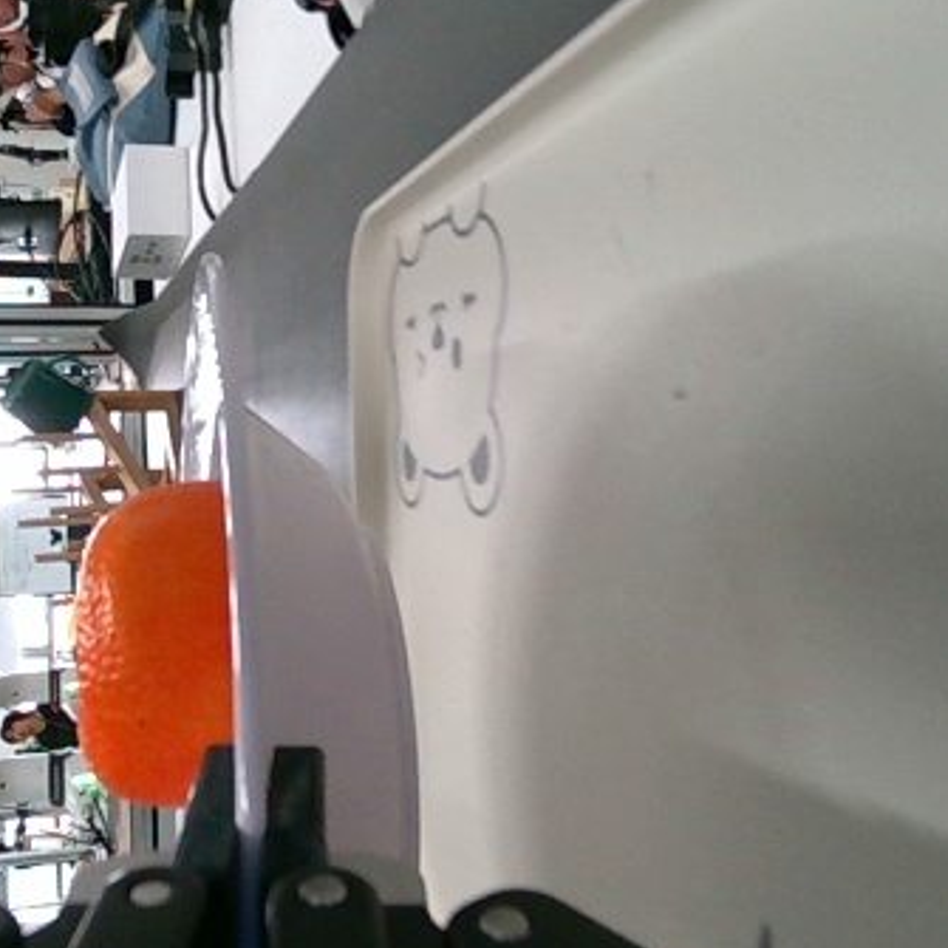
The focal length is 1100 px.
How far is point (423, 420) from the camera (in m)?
0.388
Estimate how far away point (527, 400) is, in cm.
30.6
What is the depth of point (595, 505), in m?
0.268
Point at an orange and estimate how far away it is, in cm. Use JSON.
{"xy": [151, 607], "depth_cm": 20.5}
